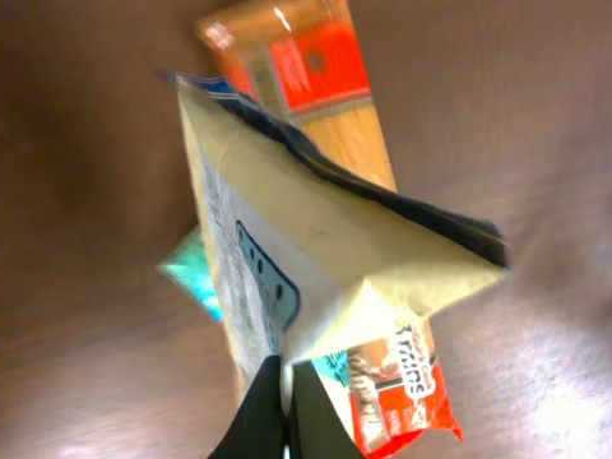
lens-to-spot at (395, 23) distance:
11.8 inches
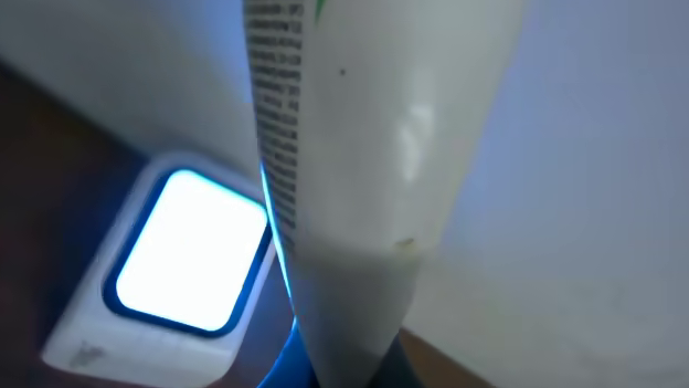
lens-to-white scanner near (181, 251) distance:
7.5 inches
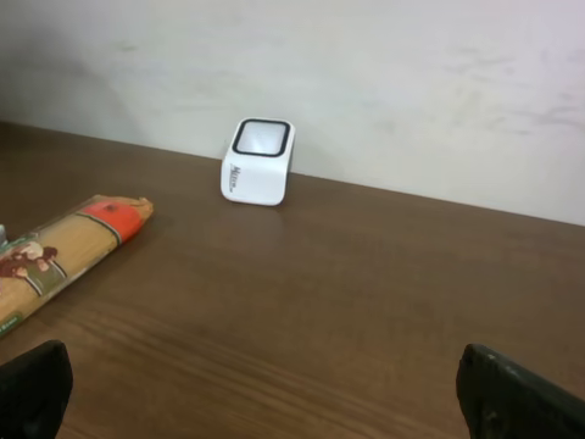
lens-to-scanner near (261, 161) distance:
20.9 inches
